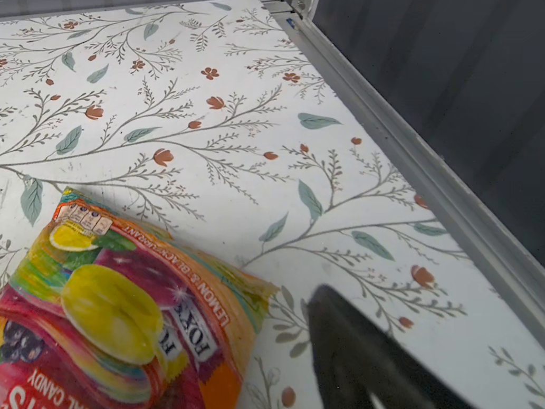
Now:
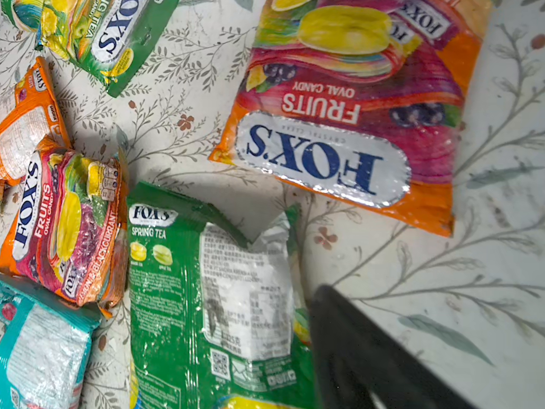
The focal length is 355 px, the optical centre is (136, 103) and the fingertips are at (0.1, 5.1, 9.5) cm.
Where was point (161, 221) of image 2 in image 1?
out of view
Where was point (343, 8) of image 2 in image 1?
[120, 278]
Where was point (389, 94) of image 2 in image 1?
out of view
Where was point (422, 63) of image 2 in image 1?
[183, 399]
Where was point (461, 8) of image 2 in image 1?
[230, 331]
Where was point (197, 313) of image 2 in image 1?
out of view
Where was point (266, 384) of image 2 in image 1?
out of view
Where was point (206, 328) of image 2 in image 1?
out of view
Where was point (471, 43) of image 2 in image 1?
[233, 381]
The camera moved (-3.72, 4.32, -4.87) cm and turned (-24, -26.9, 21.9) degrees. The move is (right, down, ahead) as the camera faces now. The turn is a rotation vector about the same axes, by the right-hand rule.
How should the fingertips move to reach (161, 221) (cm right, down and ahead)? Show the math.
Match in image 1: out of view, so can't triangulate
Depth by eye ≈ 24.4 cm
Right of the camera ≈ 1.7 cm
Down from the camera ≈ 7.6 cm
From the fingertips = (right, down, depth) - fingertips = (1.7, 7.6, 24.4) - (0.1, 5.1, 9.5) = (1.6, 2.5, 14.9) cm
Is that point where the fingertips would close? no
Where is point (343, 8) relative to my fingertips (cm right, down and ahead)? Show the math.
Match in image 1: (120, 278)
Lens distortion: small, but non-square pixels can throw off triangulation
Depth by eye ≈ 22.0 cm
Right of the camera ≈ 12.8 cm
Down from the camera ≈ -5.5 cm
From the fingertips = (right, down, depth) - fingertips = (12.8, -5.5, 22.0) - (0.1, 5.1, 9.5) = (12.7, -10.6, 12.5) cm
Is that point where the fingertips would close? no
